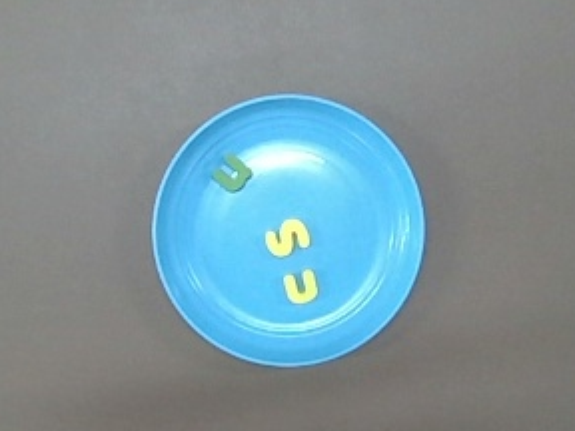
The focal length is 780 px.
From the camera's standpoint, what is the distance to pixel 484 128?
59.1 cm

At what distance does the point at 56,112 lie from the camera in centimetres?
57.8

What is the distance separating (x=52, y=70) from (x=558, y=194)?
0.39 m

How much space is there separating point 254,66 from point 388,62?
9.8 cm

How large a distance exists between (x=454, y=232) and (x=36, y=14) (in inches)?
13.72

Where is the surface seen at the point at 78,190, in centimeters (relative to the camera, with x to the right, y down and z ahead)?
(-15.7, -1.8, 58.1)

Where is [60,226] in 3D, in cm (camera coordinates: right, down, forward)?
(-17.2, 0.9, 58.1)

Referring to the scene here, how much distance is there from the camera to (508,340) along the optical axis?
598 millimetres

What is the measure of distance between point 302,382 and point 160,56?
0.27 metres

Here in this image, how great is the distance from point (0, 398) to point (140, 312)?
5.13 inches

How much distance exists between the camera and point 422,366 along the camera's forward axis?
59.6 centimetres

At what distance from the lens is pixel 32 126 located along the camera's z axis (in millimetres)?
577

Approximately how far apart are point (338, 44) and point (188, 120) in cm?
12.3

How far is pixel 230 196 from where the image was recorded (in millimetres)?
579

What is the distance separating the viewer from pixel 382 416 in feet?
1.96

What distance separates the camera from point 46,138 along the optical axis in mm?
578

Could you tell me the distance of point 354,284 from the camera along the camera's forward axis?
0.58 metres

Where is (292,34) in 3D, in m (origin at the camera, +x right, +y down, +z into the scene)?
(0.003, -0.131, 0.583)
